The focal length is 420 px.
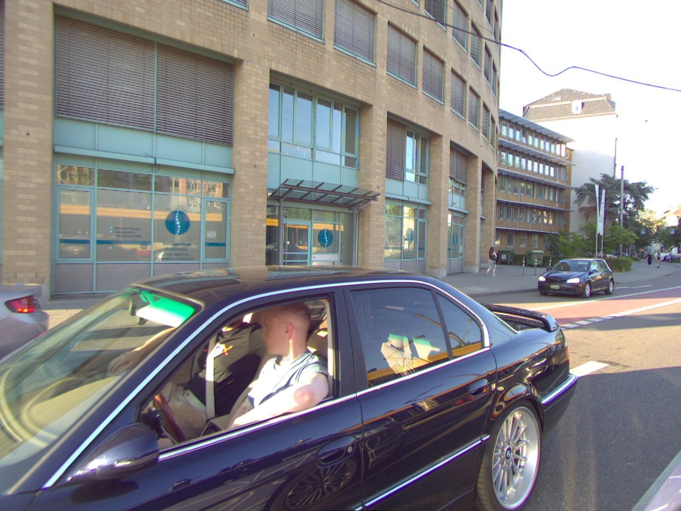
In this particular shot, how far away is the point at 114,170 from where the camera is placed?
11948 mm

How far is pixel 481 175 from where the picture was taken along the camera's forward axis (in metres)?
25.3

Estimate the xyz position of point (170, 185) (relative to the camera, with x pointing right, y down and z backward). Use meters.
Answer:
(-6.02, -2.39, -15.24)

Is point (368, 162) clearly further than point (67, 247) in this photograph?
Yes

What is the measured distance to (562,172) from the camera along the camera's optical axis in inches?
2210

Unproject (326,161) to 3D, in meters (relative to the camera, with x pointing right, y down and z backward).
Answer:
(-0.52, -3.41, -15.84)

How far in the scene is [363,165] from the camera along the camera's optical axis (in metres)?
16.8

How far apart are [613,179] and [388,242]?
164 feet

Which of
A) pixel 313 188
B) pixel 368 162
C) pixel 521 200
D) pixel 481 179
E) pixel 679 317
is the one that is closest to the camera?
pixel 679 317

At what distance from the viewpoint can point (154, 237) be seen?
483 inches

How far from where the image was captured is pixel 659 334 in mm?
7682

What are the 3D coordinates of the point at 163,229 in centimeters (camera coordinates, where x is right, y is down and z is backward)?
(-510, -73, -1242)

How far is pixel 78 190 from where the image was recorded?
11246mm

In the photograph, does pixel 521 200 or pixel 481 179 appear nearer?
pixel 481 179

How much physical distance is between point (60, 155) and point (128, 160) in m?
1.53

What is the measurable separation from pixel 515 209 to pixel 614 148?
70.8 feet

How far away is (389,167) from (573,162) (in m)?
53.3

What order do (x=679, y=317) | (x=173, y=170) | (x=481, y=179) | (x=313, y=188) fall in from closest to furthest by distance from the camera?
(x=679, y=317)
(x=173, y=170)
(x=313, y=188)
(x=481, y=179)

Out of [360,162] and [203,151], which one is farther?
[360,162]

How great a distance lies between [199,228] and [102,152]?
3.14 metres

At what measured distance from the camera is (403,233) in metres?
19.3

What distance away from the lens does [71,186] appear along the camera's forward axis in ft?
36.5

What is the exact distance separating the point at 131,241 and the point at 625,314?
1314cm
